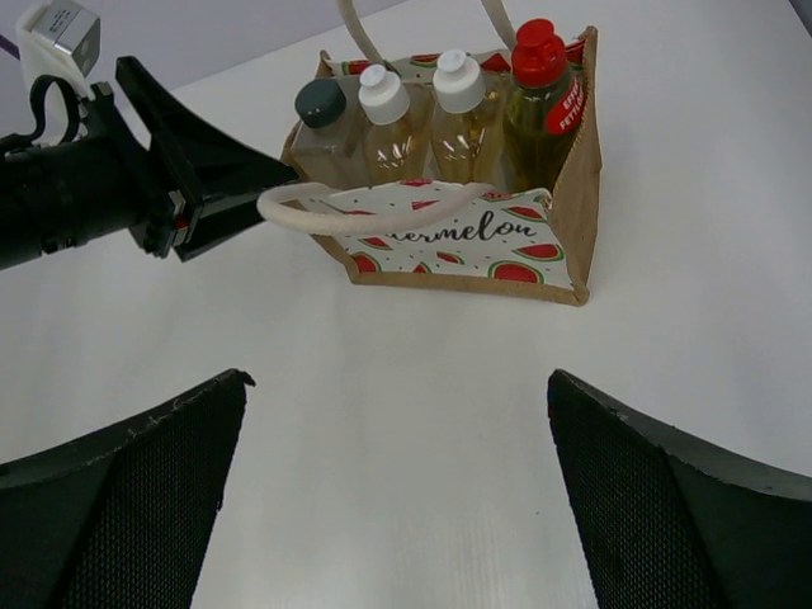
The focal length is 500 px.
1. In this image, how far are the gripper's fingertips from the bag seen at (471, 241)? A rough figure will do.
It measures 25 cm.
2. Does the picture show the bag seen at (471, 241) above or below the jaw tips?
In the picture, the bag seen at (471, 241) is above the jaw tips.
